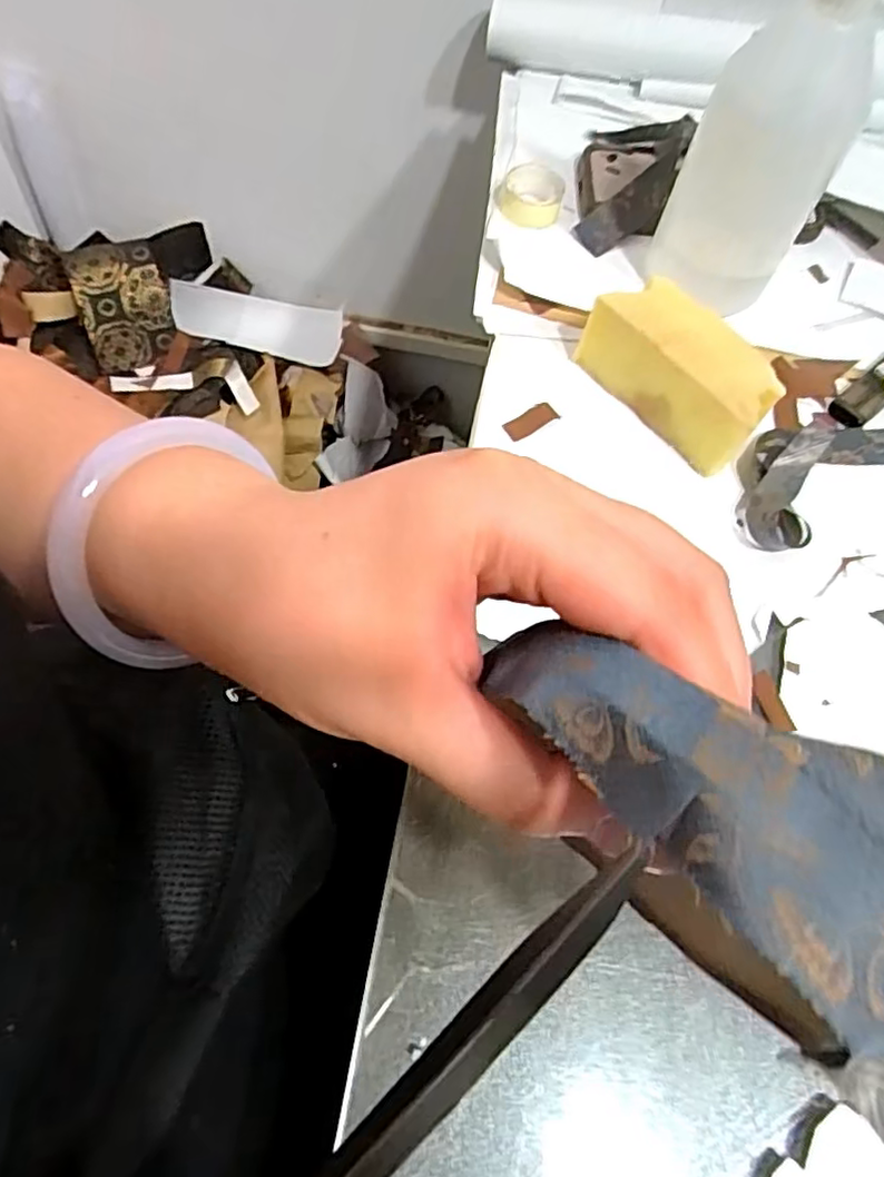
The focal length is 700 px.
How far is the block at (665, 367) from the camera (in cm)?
39.4
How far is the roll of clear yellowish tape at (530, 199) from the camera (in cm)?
47.4
